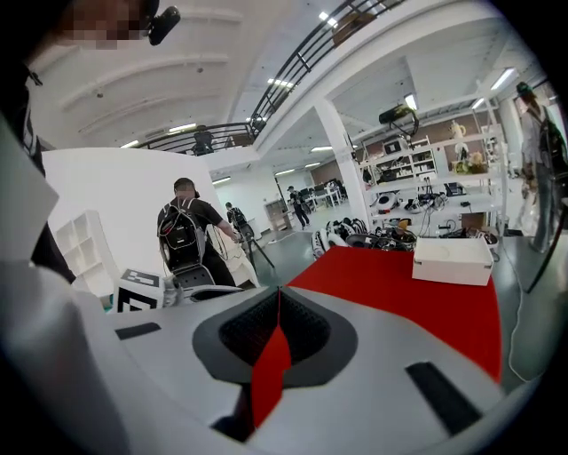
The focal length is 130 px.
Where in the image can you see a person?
(211, 211)

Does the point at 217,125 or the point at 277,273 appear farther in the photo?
the point at 217,125

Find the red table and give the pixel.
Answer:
[417,302]

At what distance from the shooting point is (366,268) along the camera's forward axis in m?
0.46

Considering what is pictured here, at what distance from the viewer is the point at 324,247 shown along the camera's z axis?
6.414 feet

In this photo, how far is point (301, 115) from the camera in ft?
6.67

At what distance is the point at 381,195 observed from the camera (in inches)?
77.91

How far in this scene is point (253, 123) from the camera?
3.48 metres

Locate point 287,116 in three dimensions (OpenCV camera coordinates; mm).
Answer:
(107, -2104, 2237)

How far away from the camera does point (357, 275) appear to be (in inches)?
17.73

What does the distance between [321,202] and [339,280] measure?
19.978 feet

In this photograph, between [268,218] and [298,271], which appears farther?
[268,218]

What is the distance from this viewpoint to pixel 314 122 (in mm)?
2710

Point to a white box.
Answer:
(453, 260)

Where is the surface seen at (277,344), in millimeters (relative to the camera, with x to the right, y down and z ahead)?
(-15, 342, 304)

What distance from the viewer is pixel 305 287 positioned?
0.50 metres

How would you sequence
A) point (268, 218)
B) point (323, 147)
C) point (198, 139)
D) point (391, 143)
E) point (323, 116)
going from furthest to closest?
point (268, 218)
point (323, 147)
point (198, 139)
point (323, 116)
point (391, 143)

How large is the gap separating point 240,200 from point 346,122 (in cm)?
422.2

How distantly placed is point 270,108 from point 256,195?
9.486 feet

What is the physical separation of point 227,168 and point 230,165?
0.608ft
